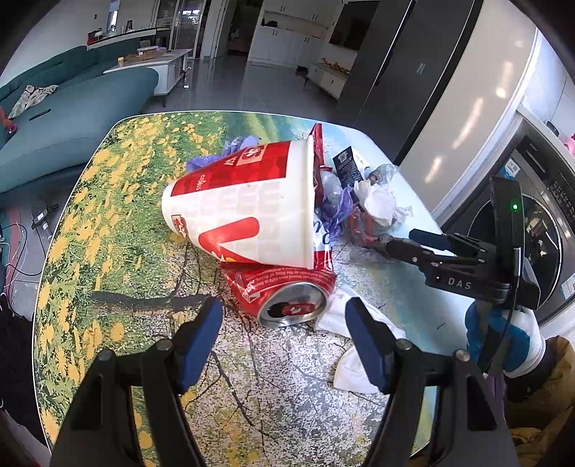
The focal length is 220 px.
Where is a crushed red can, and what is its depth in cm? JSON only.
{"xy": [282, 295], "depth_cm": 13.8}
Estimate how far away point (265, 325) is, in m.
0.151
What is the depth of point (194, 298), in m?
0.165
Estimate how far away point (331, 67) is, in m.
2.343
